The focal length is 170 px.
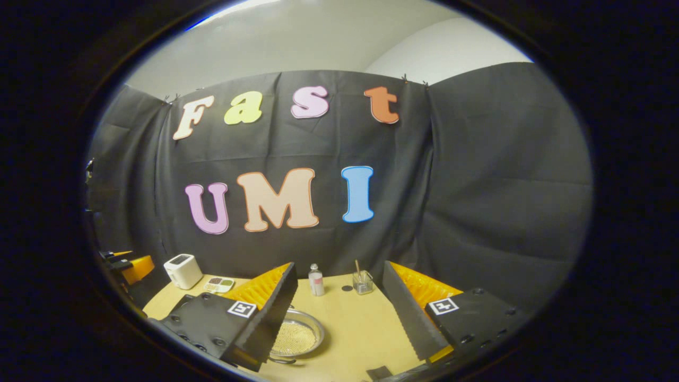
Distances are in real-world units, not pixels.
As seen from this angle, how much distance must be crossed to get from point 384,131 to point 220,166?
0.941 m

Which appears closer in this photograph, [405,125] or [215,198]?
[215,198]

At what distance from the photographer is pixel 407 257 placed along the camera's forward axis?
3.163 feet

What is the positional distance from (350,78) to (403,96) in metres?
0.407

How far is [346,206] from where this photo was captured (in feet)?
2.861

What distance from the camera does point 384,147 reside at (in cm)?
91.9

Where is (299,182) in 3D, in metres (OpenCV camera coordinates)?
(-0.196, -0.071, 0.802)

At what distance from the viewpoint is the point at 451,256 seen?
2.284 feet

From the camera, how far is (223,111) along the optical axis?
0.700 metres

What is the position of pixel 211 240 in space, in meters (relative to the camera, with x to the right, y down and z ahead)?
(-0.721, 0.287, 0.726)

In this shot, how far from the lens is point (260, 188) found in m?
0.757

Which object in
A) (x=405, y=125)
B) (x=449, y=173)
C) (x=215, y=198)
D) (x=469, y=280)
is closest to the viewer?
(x=469, y=280)

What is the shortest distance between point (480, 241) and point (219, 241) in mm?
1322

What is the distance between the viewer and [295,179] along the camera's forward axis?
79.6 cm

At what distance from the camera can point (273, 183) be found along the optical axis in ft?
2.532

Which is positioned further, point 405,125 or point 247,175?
point 405,125

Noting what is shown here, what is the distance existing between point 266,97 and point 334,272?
3.918 ft

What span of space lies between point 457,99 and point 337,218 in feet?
3.719

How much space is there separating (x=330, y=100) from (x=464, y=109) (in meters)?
0.806

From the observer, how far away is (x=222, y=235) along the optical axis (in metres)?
0.734

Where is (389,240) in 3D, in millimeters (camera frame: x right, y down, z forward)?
(294, 306, 947)

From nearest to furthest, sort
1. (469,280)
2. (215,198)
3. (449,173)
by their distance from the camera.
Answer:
1. (469,280)
2. (215,198)
3. (449,173)

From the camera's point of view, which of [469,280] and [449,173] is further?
[449,173]
